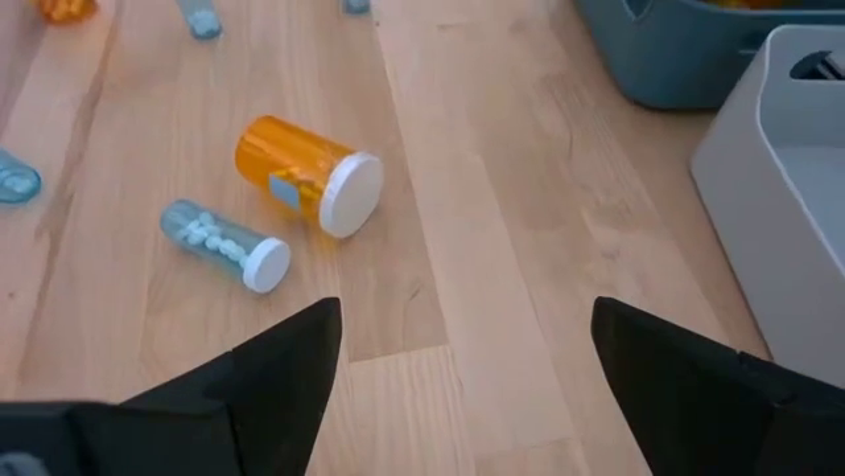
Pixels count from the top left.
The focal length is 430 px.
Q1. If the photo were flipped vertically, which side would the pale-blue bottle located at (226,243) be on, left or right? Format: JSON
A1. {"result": "left"}

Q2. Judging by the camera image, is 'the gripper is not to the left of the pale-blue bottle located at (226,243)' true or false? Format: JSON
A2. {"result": "true"}

